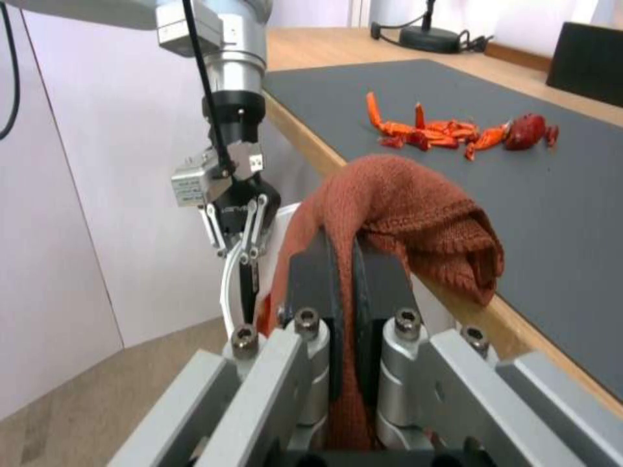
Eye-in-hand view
<question>is point (588, 165) closer than 8 inches to the camera
a. Yes
b. No</question>
<answer>b</answer>
<question>How far does the camera sit from the reddish-brown cloth towel at (416, 214)?
a. 9.7 inches
b. 5.5 inches
c. 16.9 inches</question>
<answer>b</answer>
<question>distance camera point (579, 128)
a. 10.3 inches
b. 16.2 inches</question>
<answer>b</answer>
